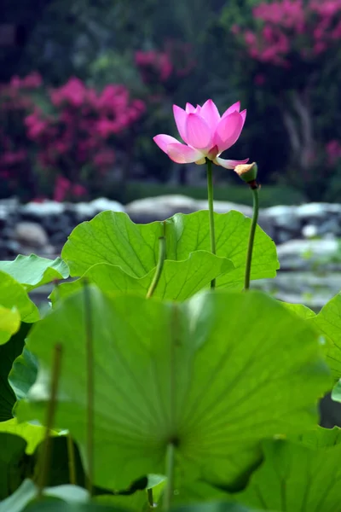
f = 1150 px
1. How far off is the pink lotus flower seen at <204, 134> from whoever took this picture (m)?
2.42 m.
2. Guess how far the pink petal seen at <228, 130> is from the lens. Answer in m.
Maybe 2.39 m.
3. Please work out how wide the pink petal seen at <228, 130> is. Answer in m.
Best guess: 0.05 m.
